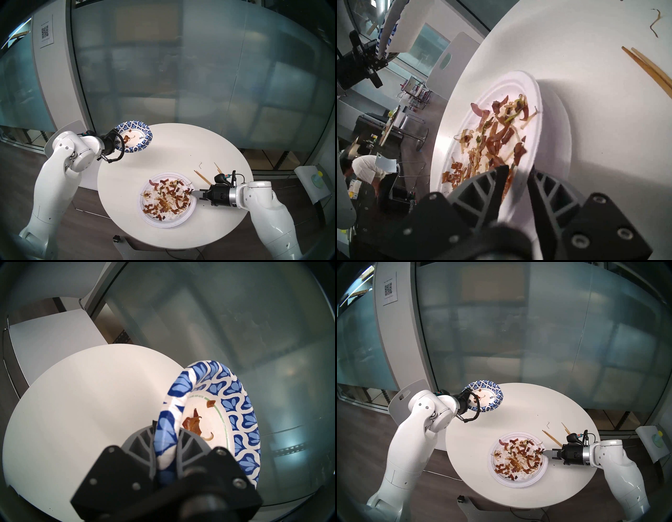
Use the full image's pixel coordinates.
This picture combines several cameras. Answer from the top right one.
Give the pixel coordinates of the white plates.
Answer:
(518, 83)

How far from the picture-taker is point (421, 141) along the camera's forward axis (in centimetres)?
346.8

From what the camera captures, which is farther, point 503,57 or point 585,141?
point 503,57

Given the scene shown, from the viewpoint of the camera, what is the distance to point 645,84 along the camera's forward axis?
0.123 meters

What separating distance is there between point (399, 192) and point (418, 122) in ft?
7.663

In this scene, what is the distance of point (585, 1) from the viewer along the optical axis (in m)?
0.245

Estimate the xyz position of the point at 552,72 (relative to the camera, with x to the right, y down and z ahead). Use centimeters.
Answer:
(7.4, -9.0, 22.7)

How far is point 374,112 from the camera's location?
4760 mm

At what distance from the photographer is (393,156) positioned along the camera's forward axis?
11.477 feet

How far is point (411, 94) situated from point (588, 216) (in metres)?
5.310

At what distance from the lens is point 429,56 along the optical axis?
120.89 inches

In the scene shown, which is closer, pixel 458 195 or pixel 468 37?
pixel 458 195

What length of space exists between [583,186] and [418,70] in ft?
15.065

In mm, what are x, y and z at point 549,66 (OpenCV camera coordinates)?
(73, -104, 238)

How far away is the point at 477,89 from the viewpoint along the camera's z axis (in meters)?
0.412

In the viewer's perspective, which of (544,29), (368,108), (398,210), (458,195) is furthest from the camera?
(368,108)

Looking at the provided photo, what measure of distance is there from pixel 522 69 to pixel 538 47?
57mm

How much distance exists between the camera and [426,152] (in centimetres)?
307.0
